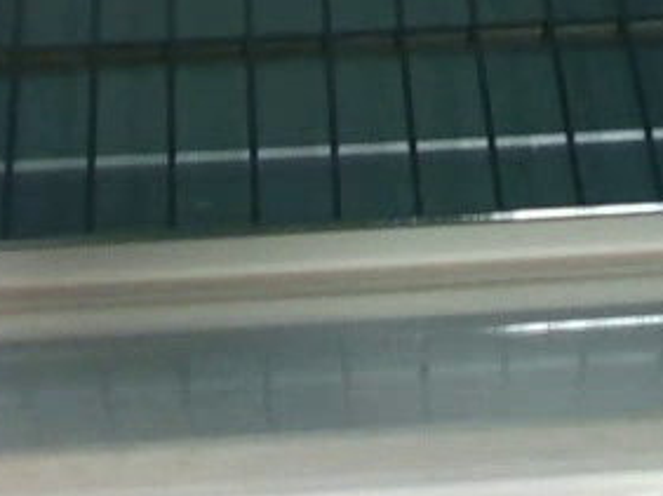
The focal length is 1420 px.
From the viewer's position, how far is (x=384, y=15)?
434 millimetres

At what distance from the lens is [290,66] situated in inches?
16.75

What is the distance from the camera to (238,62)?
0.427m

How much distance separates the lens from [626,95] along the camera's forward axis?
41.5 cm

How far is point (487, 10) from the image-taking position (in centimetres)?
43.3

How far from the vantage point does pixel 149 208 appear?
0.401 meters
